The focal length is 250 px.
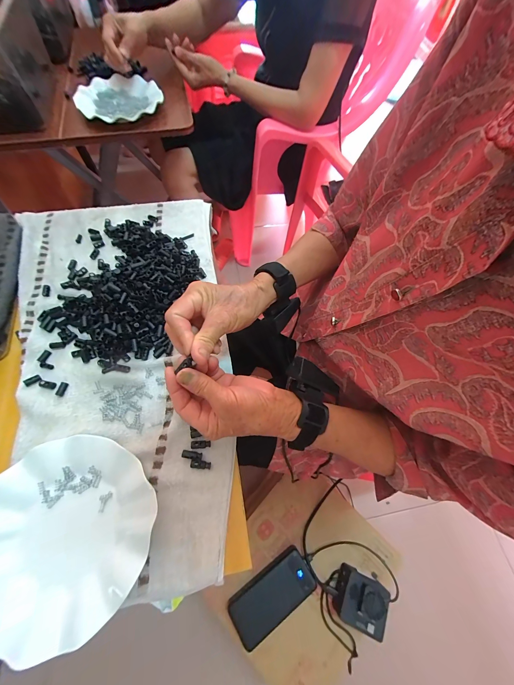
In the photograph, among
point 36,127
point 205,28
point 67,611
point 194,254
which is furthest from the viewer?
point 205,28

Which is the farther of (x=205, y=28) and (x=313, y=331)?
(x=205, y=28)

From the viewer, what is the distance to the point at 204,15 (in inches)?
25.19

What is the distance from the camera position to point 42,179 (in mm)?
918

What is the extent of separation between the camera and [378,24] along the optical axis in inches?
25.55

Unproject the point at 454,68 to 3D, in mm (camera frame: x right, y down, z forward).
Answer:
(134, -186, 167)

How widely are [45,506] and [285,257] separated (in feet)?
1.357

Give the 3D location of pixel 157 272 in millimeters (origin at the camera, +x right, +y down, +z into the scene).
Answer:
(-154, -110, 384)

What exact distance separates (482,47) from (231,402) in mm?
315

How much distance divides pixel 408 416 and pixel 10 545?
1.403 ft

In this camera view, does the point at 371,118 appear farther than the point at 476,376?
Yes

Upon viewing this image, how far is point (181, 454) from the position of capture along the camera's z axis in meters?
0.309

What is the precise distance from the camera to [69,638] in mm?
225

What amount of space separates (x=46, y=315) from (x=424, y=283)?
1.593 feet

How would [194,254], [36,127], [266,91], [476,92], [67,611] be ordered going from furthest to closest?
[266,91] → [36,127] → [194,254] → [67,611] → [476,92]

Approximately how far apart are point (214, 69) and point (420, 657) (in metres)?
2.102

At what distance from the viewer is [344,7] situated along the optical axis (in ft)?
1.629

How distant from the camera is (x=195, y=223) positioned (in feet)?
1.555

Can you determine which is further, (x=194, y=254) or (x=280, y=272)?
(x=194, y=254)

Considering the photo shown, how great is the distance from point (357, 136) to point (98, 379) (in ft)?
2.710

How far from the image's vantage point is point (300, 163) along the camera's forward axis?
29.71 inches

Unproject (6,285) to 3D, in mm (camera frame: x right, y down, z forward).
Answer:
(-391, -89, 387)

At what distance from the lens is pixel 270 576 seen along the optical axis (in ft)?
1.505
